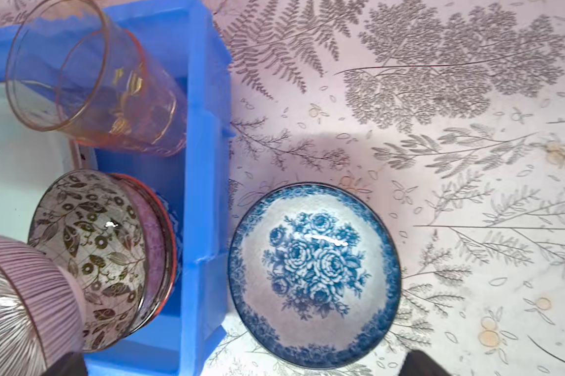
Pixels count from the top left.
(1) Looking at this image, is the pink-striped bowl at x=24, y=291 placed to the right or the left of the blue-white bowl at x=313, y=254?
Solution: left
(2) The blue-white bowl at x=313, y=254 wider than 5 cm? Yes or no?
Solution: yes
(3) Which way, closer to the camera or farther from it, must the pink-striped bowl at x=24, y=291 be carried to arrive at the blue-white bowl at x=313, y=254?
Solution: farther
